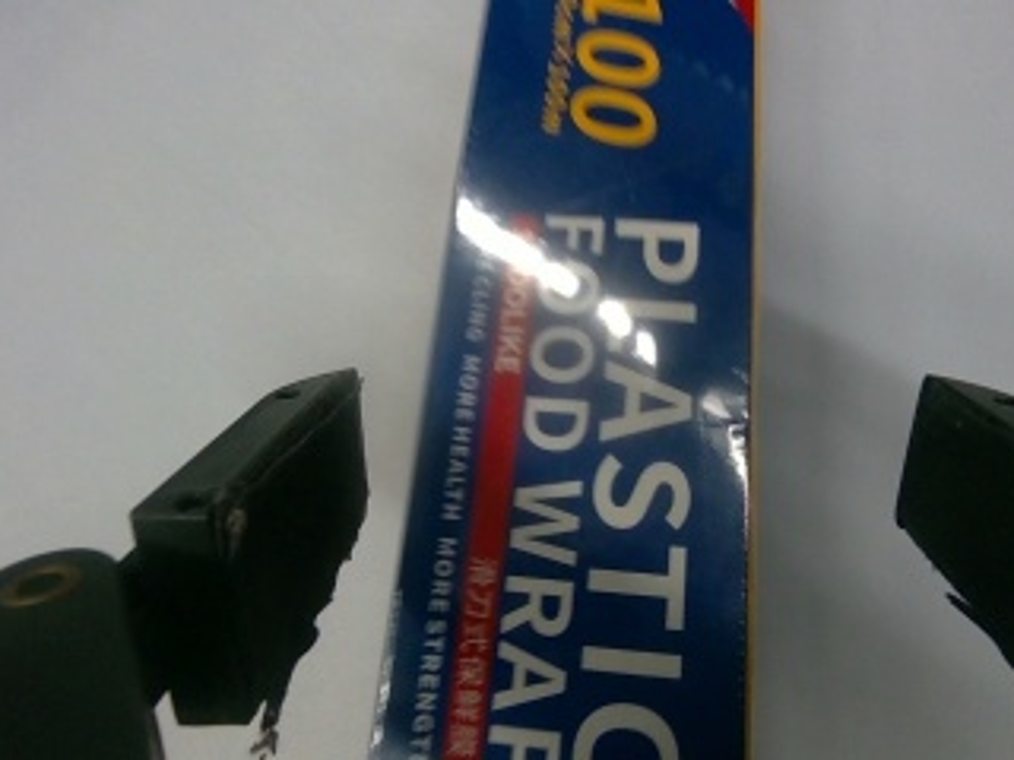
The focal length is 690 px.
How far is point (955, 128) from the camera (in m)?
0.179
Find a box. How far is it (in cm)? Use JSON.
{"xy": [606, 394], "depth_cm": 10.7}
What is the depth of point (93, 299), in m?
0.178
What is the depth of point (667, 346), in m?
0.109
